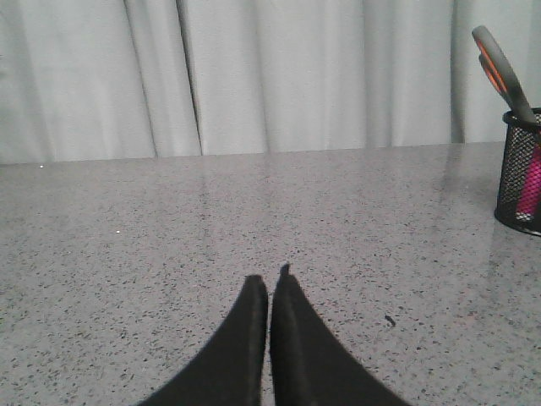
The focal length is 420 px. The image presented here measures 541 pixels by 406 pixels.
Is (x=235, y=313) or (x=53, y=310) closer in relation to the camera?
(x=235, y=313)

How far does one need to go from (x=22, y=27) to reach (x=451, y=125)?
0.671 meters

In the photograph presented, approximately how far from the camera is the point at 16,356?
0.252 metres

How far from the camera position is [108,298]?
0.998ft

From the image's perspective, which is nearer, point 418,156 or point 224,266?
point 224,266

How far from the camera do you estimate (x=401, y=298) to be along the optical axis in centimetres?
28.7

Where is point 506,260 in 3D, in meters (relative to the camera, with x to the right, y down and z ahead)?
(0.183, 0.058, 0.328)

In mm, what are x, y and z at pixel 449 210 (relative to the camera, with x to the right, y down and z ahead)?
(180, 24, 424)

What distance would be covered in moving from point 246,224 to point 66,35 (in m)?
0.419

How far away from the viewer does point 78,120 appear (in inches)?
25.50

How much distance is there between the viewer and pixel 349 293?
0.964ft

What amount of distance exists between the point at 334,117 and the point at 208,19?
233mm

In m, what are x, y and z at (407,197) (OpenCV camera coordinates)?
(0.151, 0.013, 0.462)

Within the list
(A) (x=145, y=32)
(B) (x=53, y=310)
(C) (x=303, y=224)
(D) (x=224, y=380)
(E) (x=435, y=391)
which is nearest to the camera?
(D) (x=224, y=380)

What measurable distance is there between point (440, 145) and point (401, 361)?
19.48 inches

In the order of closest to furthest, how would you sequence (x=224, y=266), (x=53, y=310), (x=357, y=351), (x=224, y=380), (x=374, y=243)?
(x=224, y=380) < (x=357, y=351) < (x=53, y=310) < (x=224, y=266) < (x=374, y=243)

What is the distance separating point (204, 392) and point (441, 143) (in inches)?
26.98

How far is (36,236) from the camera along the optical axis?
0.412 m

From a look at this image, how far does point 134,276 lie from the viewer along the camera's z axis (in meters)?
0.332

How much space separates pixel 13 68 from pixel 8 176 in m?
0.158

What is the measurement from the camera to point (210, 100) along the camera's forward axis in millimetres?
636

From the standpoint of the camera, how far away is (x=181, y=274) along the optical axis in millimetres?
329

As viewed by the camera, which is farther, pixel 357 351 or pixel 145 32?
pixel 145 32
